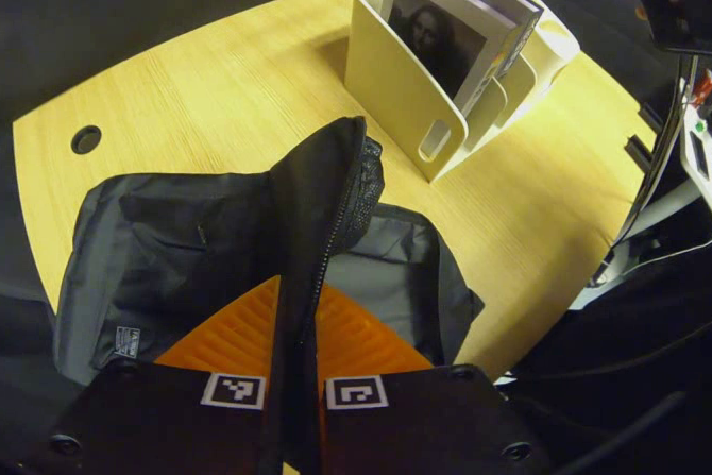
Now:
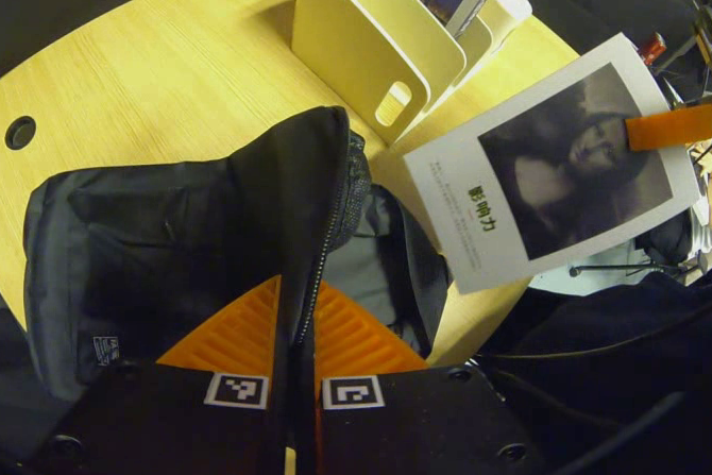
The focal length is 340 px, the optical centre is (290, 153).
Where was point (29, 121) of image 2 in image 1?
[95, 130]
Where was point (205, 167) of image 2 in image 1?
[247, 179]
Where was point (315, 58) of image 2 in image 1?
[364, 93]
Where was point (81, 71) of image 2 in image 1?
[147, 90]
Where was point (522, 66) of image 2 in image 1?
[575, 110]
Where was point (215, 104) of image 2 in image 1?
[268, 130]
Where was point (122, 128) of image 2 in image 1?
[180, 144]
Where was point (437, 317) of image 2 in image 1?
[454, 348]
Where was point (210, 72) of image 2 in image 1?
[267, 100]
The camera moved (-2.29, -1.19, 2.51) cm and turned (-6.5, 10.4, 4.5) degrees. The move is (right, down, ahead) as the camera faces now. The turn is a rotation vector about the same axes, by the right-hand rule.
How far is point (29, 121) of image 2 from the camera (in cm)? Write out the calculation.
In image 1: (95, 130)
Lens distortion: too large to triangulate
Estimated depth ≈ 39.5 cm
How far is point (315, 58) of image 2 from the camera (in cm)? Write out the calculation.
In image 1: (364, 93)
Lens distortion: too large to triangulate
Estimated depth ≈ 45.7 cm
